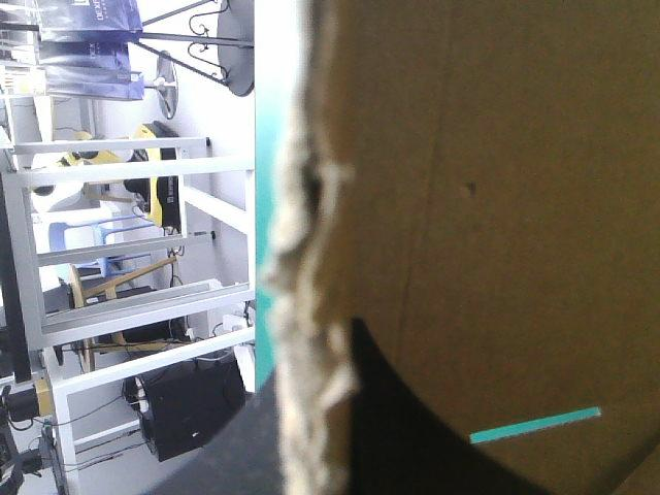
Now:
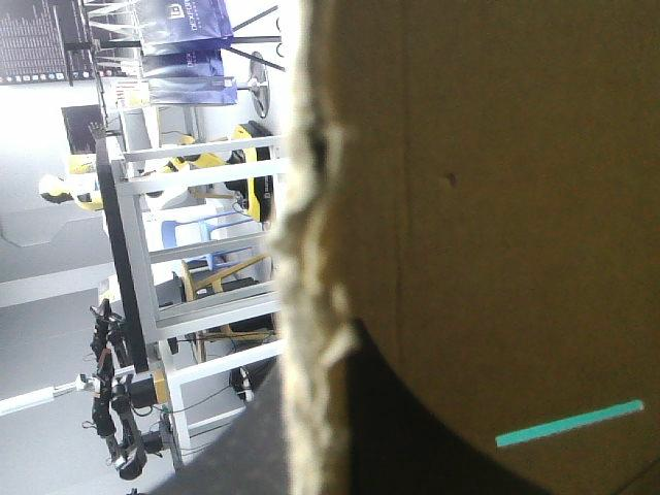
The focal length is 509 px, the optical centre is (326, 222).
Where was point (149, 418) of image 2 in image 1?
[28, 432]
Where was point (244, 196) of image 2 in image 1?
[146, 199]
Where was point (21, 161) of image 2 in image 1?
out of view
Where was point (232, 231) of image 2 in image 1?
[130, 236]
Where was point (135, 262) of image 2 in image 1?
[21, 264]
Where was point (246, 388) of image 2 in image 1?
[141, 398]
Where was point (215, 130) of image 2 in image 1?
[115, 127]
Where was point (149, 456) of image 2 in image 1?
[26, 476]
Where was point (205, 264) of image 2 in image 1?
[98, 271]
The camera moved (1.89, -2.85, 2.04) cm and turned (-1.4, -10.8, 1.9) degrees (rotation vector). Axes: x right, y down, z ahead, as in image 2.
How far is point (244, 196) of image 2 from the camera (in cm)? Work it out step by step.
In image 1: (146, 199)
Lens distortion: small
Without the rotation = (146, 199) rotated by (1.4, 10.8, -1.9) degrees = (247, 192)
Parallax in y = 192 - 196 = -4 px, too small to triangulate
Estimated depth: about 347.5 cm
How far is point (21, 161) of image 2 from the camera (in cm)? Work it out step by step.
In image 1: out of view, so can't triangulate
Estimated depth: about 351.0 cm
